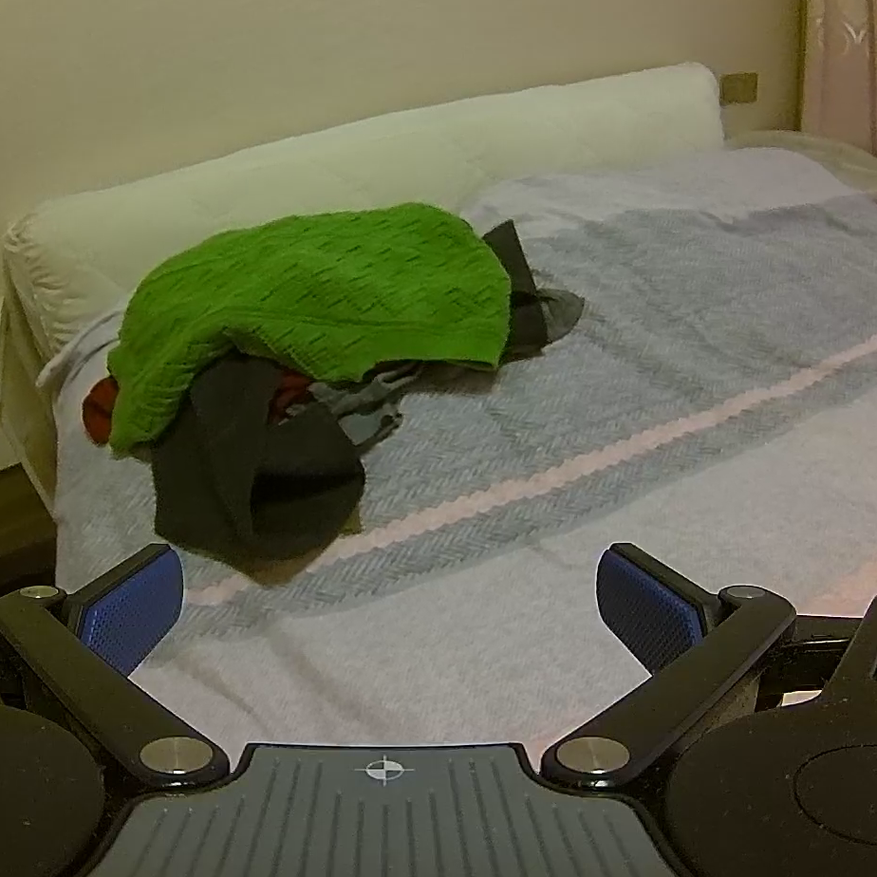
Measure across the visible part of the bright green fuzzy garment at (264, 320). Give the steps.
Physical size ~ 45.3 cm
Endpoints: (108, 356), (501, 266)
Size in pixels = sqrt((501 - 108)**2 + (356 - 266)**2) = 403 px
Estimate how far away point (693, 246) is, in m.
0.918
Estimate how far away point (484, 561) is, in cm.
68.8
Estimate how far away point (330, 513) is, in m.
0.689
